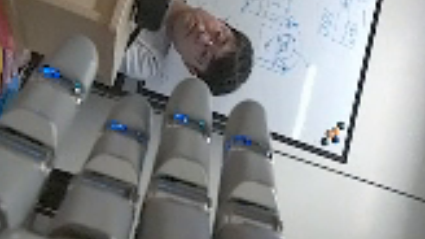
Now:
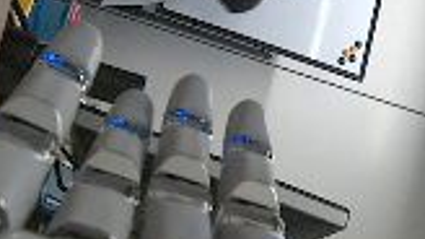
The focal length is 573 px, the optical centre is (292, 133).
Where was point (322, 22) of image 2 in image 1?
[305, 103]
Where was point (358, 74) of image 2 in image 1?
[341, 154]
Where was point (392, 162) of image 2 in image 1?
out of view
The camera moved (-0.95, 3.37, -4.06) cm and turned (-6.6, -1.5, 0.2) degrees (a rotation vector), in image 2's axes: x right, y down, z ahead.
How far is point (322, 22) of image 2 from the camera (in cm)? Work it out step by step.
Same point in image 1: (305, 103)
Lens distortion: small, but non-square pixels can throw off triangulation
Depth ≈ 210.2 cm
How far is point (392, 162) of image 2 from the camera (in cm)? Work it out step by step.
Same point in image 1: out of view, so can't triangulate
Depth ≈ 241.7 cm
